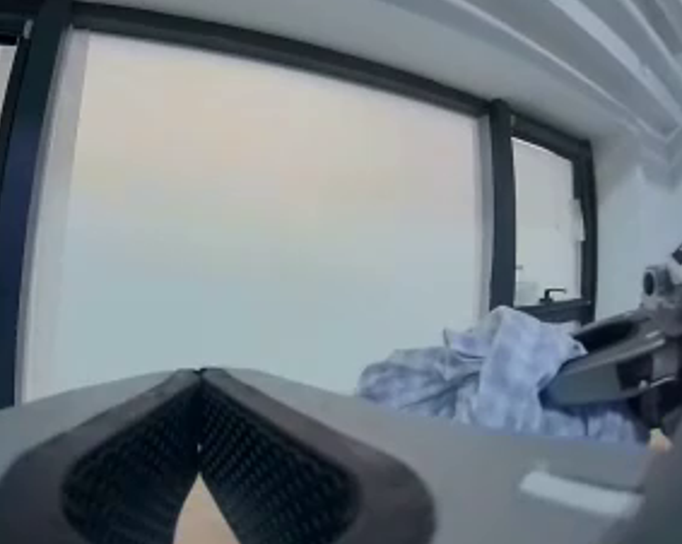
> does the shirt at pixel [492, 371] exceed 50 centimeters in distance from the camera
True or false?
False.
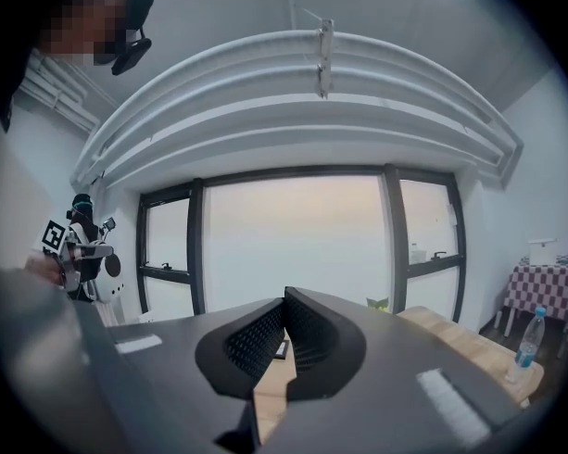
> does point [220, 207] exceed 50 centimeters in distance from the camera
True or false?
True.
